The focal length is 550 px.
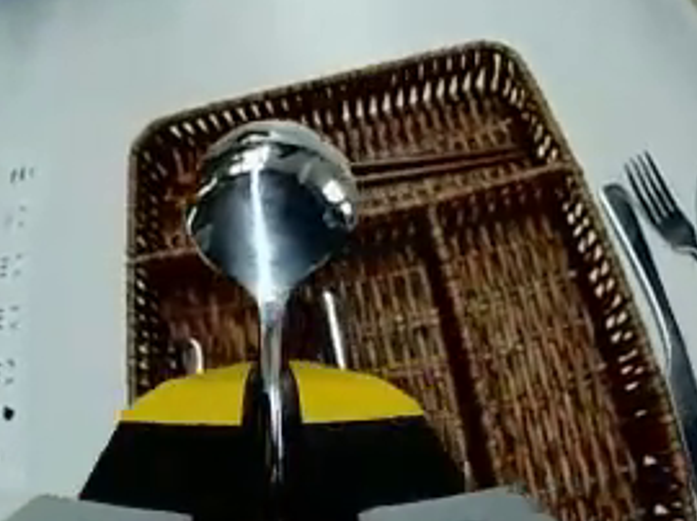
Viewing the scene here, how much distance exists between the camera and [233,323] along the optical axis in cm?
31.1

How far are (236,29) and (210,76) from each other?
0.054 m

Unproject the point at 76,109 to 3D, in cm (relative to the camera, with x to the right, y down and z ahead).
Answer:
(-23.1, -12.3, 40.4)

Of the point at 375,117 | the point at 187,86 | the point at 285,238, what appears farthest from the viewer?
the point at 187,86

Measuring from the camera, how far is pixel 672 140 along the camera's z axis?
0.331 metres

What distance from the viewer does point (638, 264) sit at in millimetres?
304

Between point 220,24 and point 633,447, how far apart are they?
443 millimetres

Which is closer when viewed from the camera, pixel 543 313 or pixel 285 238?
pixel 285 238

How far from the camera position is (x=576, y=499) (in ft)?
0.837

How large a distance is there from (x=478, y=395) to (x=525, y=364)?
0.034m

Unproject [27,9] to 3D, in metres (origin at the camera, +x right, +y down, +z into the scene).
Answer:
(-0.358, -0.272, 0.479)

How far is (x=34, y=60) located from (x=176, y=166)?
0.248 metres

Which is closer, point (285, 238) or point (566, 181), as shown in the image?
point (285, 238)

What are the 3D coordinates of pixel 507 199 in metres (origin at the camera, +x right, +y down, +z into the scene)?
(0.092, -0.031, 0.302)

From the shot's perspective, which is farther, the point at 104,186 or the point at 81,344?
the point at 104,186

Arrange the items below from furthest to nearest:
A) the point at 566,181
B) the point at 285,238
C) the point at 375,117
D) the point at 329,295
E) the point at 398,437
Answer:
the point at 375,117, the point at 329,295, the point at 566,181, the point at 285,238, the point at 398,437

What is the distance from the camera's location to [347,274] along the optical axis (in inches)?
12.54

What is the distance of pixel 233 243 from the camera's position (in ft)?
0.437

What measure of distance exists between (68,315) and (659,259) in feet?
1.259

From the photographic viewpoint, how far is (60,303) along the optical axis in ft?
1.096

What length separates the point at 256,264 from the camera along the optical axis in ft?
0.437

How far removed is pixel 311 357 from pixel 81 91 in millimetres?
312

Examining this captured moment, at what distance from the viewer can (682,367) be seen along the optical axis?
27.5cm
